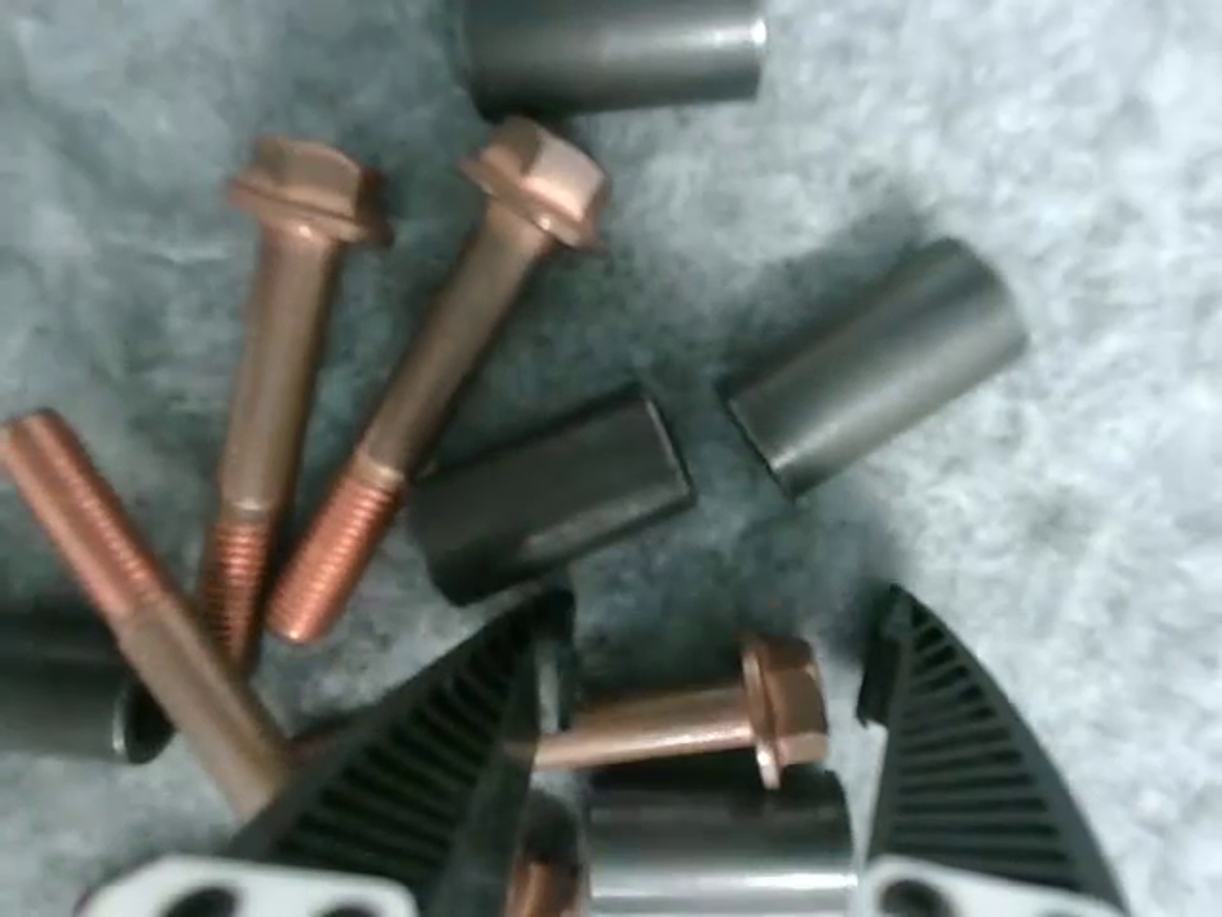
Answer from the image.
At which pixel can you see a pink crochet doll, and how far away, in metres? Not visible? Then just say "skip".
skip

Locate a slanted sleeve with one point. Not visible? Then just say "skip".
[556, 488]

